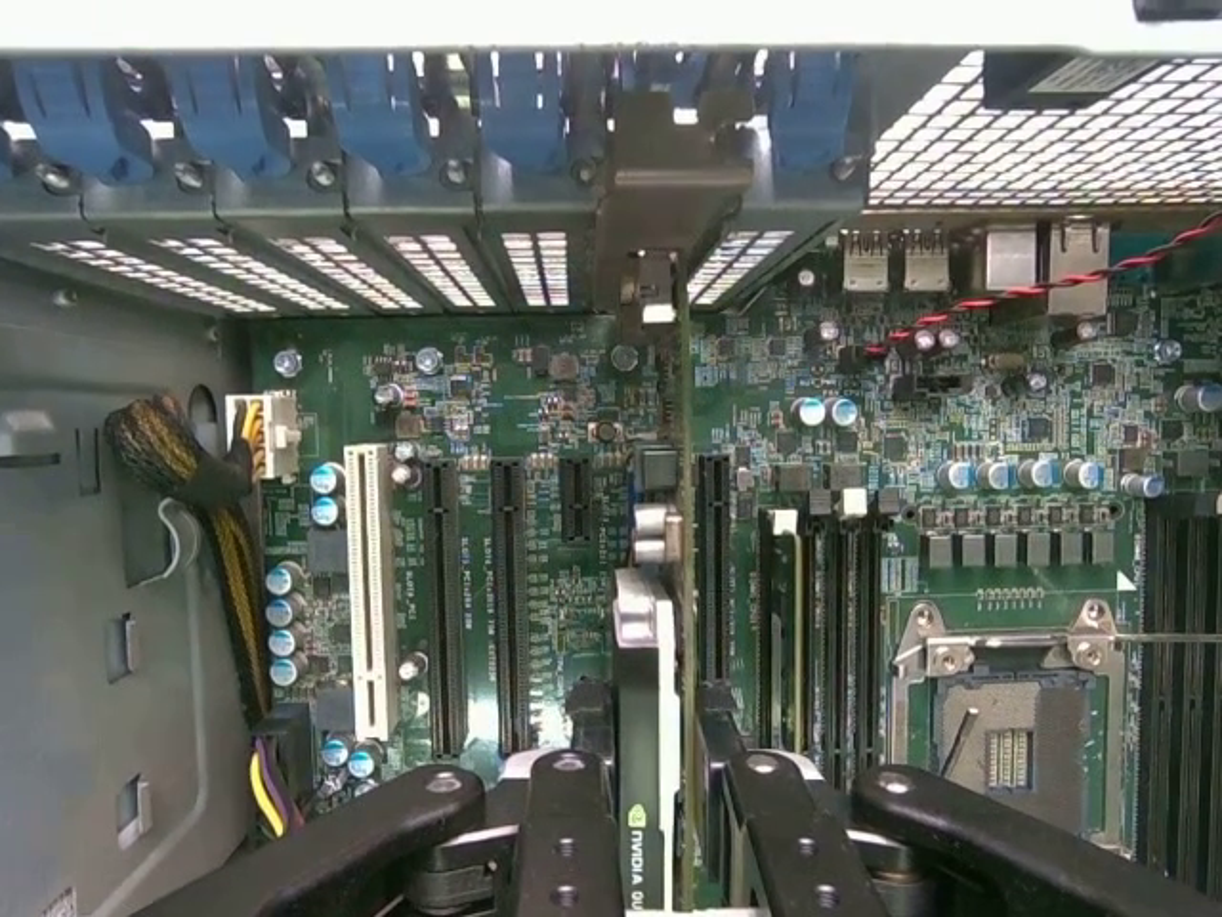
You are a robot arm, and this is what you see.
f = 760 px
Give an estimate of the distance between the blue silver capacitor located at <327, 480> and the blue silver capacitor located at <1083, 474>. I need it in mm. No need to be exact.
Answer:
227
